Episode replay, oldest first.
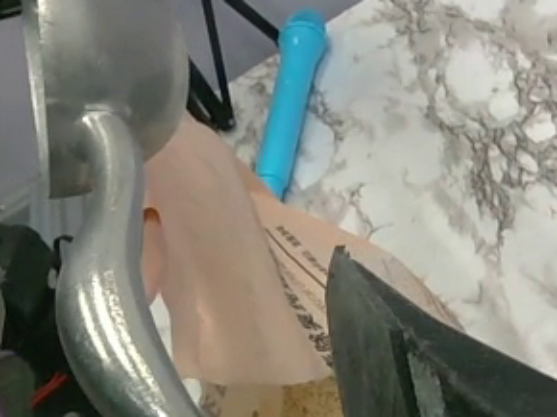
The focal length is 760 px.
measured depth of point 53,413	636 millimetres.
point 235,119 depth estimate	783 millimetres.
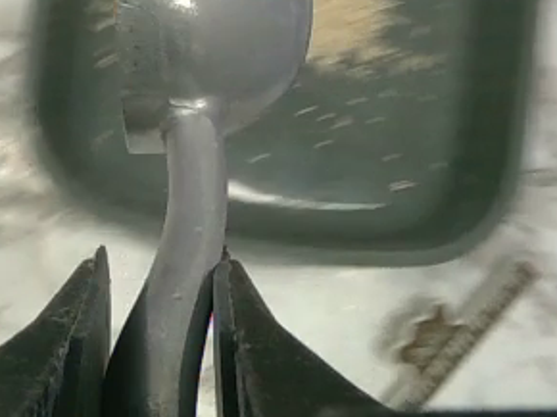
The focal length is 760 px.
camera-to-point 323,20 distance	438 millimetres.
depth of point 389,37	447 millimetres.
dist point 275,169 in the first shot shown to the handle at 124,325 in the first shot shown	551 millimetres.
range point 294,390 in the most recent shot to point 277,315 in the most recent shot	347 millimetres.
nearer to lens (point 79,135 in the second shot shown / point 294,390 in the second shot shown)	Point 294,390 in the second shot shown.
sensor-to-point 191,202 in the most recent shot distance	138 millimetres.
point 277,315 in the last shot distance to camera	430 millimetres.
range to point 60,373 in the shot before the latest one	654 millimetres.
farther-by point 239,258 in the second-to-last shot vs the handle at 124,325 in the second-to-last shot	187 millimetres.
